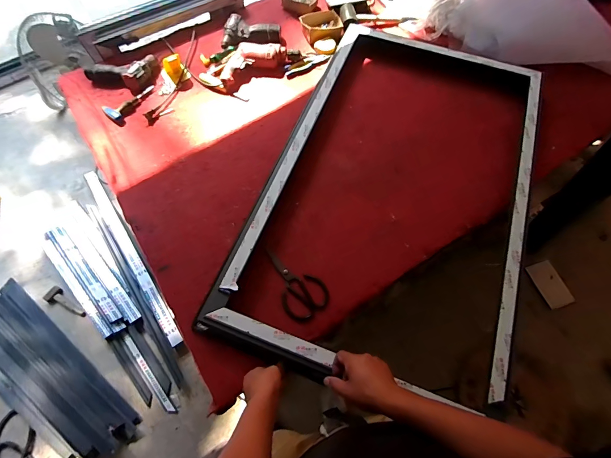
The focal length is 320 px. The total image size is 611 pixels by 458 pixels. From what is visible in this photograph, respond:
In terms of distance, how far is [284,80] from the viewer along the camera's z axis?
45.17 inches

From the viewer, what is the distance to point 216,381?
0.738 meters

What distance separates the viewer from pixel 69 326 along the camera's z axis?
158.5cm

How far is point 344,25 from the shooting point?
121.2cm

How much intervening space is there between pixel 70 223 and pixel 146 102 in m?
1.090

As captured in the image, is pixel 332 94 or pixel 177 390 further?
pixel 177 390

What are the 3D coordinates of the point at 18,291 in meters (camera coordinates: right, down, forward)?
(-1.476, 0.320, 1.634)

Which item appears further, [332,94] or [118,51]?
[118,51]

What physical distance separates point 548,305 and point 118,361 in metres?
2.296

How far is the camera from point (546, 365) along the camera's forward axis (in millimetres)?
1609

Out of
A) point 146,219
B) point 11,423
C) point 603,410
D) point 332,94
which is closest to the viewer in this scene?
point 146,219

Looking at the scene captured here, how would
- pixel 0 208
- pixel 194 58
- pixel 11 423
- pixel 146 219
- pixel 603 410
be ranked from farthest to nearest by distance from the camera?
pixel 0 208 → pixel 603 410 → pixel 11 423 → pixel 194 58 → pixel 146 219

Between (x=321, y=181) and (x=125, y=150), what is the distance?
632mm

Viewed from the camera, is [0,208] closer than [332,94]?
No

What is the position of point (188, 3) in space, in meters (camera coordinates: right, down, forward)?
(-0.442, -0.854, 1.203)

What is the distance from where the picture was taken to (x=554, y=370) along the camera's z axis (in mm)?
1604

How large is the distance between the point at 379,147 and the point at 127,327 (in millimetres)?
1445

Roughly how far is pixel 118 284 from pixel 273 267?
3.884ft

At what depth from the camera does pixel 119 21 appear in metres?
1.148

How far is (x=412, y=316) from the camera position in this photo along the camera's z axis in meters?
1.618

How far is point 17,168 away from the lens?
1.962 meters

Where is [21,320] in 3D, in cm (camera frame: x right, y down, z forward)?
(-137.2, 44.3, 153.4)

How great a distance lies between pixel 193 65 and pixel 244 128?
1.168ft
